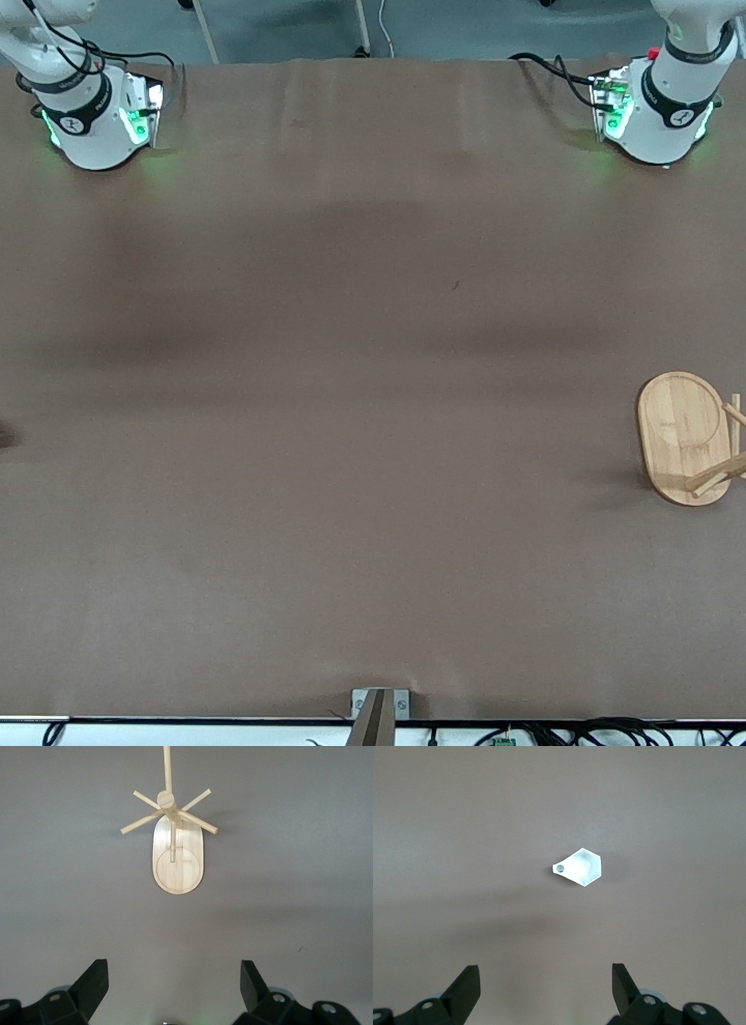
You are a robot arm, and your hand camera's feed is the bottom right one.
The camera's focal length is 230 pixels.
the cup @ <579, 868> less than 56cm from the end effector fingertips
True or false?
true
